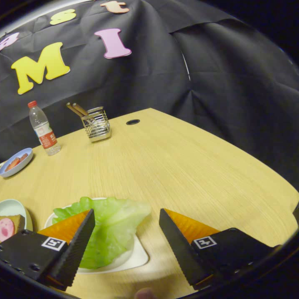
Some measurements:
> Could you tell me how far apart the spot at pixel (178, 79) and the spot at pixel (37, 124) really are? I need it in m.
roughly 0.834m
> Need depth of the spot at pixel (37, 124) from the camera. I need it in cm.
roughly 33.2cm
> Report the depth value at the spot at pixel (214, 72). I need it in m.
roughly 0.540m
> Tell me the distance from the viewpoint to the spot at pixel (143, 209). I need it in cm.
roughly 16.1cm
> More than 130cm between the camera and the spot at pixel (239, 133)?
no
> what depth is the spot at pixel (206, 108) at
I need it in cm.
roughly 75.6cm
